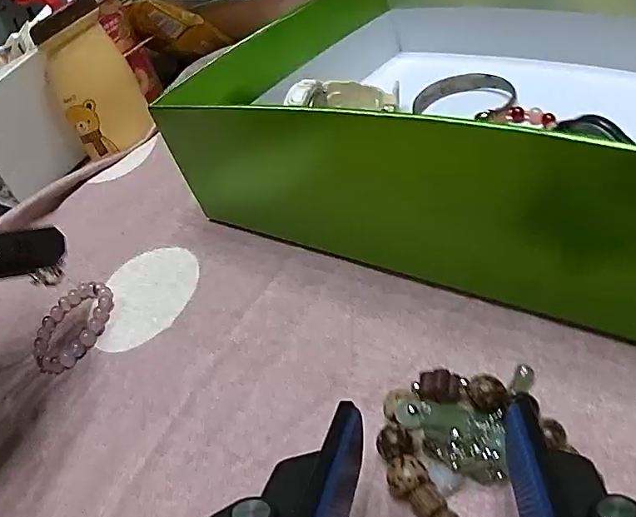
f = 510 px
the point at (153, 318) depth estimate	236 mm
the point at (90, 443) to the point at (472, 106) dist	259 mm
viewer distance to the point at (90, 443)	193 mm
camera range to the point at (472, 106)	274 mm
